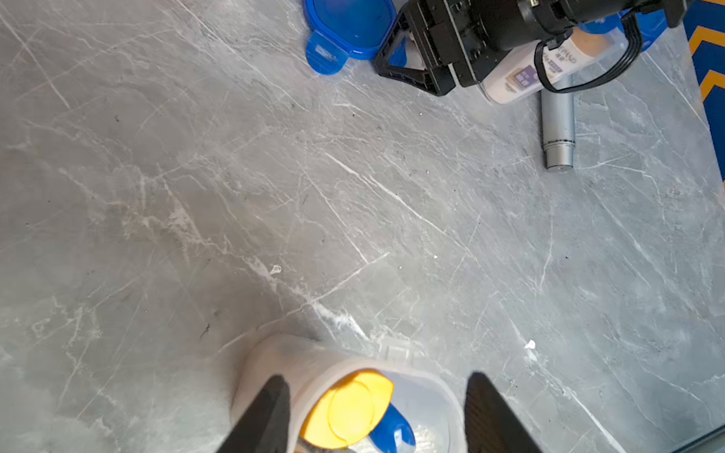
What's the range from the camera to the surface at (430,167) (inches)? Somewhere near 13.3 in.
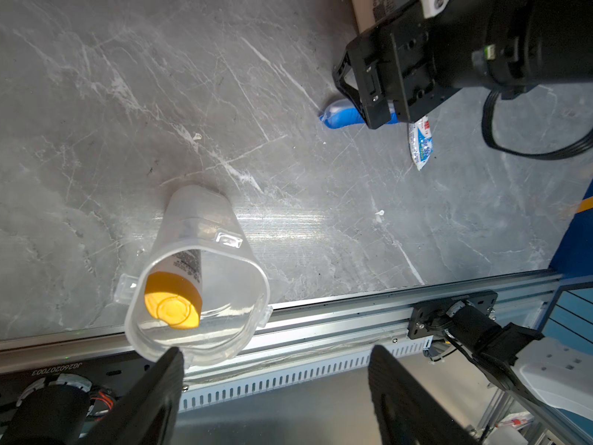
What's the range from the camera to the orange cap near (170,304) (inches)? Somewhere near 5.9 in.
